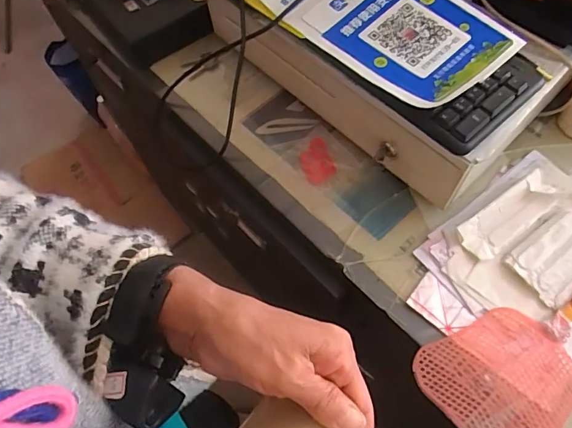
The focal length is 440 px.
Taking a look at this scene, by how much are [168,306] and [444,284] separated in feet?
0.97

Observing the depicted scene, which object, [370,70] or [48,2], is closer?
[370,70]

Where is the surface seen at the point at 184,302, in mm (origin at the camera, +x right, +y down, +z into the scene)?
(-60, 52, 265)

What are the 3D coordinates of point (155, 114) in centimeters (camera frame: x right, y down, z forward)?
(-18.9, -14.7, 63.2)

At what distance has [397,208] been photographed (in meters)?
0.50

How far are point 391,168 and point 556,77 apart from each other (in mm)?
188

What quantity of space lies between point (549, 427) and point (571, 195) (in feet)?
0.79

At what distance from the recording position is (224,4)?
0.53m

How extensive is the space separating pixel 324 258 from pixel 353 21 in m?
0.26

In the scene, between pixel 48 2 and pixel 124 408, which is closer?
pixel 124 408

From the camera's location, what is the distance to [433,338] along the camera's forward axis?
1.429ft

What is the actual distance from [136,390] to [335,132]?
37.6 centimetres

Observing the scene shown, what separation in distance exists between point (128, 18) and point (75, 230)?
0.42 meters

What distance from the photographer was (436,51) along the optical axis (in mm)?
415

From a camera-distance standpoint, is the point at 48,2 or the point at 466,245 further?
the point at 48,2

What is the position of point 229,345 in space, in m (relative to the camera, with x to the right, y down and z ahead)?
(-0.030, 0.071, 0.246)

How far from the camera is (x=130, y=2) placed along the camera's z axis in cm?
58.5

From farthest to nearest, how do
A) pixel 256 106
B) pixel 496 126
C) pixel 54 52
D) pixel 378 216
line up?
1. pixel 54 52
2. pixel 256 106
3. pixel 378 216
4. pixel 496 126

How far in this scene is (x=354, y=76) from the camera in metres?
0.43

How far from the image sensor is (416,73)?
409 millimetres

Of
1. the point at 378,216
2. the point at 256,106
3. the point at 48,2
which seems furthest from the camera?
the point at 48,2

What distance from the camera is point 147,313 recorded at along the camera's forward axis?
10.66 inches

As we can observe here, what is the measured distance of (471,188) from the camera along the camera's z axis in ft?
1.64
